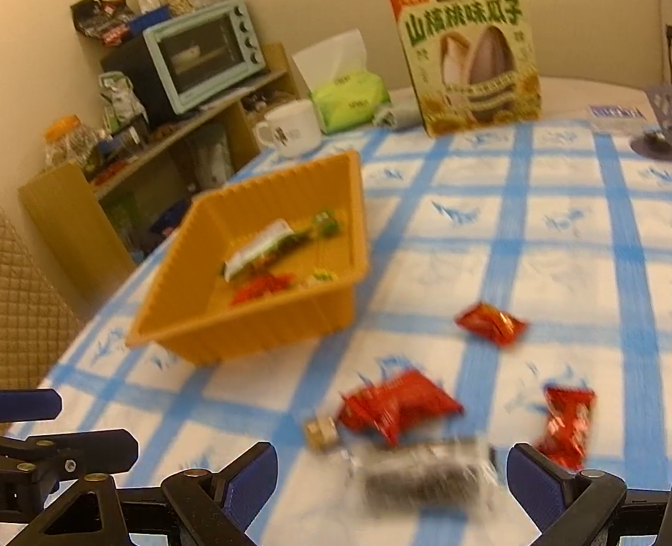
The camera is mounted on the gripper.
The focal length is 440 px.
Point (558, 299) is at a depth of 0.327 meters.
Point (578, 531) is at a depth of 0.058 meters.
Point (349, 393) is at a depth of 0.290 meters.
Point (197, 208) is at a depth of 0.535 meters.
